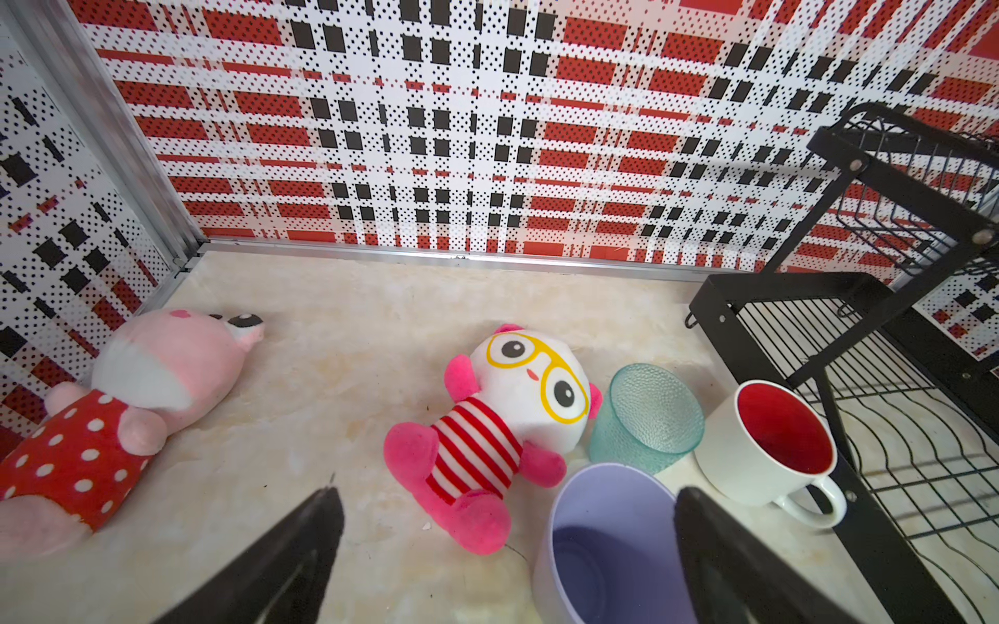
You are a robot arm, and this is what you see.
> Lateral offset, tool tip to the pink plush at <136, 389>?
281 mm to the left
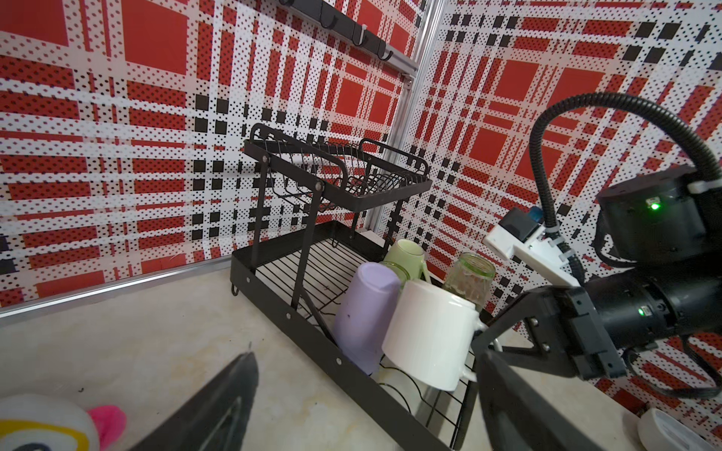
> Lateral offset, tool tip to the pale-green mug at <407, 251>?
79 mm to the right
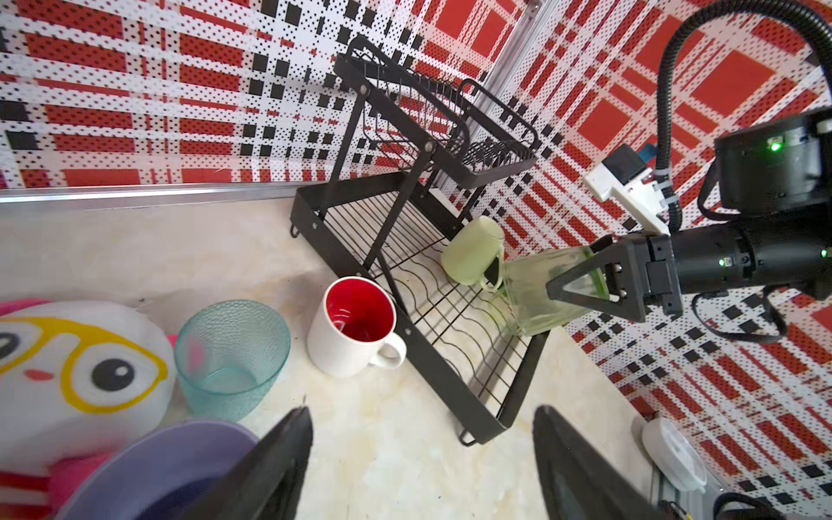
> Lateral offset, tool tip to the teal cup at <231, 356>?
187 mm to the left
